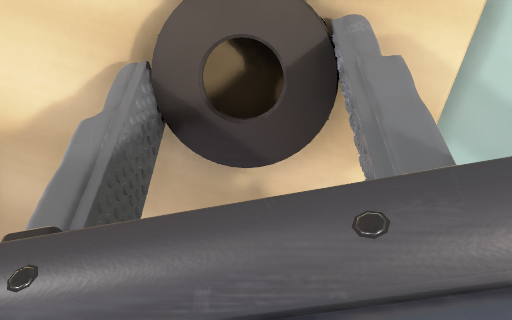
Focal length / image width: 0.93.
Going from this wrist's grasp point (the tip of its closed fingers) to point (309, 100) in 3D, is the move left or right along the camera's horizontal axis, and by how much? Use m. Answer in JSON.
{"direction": "right", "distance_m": 0.020}

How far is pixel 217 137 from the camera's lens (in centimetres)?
14.9

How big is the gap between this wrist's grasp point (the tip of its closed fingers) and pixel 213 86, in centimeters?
1.6

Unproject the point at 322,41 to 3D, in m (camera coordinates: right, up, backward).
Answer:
(0.019, 0.034, -0.137)

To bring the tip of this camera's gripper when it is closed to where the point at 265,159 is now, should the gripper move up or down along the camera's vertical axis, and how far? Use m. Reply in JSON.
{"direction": "down", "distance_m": 0.029}

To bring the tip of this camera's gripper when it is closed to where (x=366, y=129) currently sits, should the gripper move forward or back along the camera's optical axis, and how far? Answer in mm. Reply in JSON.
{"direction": "back", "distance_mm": 55}

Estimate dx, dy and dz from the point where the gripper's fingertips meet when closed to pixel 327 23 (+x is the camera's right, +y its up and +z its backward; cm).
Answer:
(2.7, 1.4, -0.1)

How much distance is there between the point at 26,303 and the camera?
0.216 feet

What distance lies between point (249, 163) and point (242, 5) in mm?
48

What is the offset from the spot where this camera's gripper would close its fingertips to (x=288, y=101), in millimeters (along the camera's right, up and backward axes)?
(13, -12, 9)

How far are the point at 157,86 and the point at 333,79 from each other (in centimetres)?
5.3

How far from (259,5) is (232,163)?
4.9 centimetres

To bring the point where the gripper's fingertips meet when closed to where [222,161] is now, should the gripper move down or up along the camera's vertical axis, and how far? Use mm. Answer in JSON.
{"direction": "down", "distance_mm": 30}

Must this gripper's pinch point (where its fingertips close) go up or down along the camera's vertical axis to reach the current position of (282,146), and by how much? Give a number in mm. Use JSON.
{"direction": "down", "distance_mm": 25}

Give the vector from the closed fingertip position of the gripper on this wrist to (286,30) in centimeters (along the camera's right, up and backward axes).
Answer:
(1.2, 0.8, 1.6)

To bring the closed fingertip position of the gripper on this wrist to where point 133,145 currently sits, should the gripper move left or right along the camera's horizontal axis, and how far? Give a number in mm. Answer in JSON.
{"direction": "left", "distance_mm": 29}

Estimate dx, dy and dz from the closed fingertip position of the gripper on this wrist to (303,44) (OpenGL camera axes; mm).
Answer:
(17, 4, 15)

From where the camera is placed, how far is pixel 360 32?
13.0 cm

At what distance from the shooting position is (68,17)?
0.162m

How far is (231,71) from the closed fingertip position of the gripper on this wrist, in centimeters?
1.0
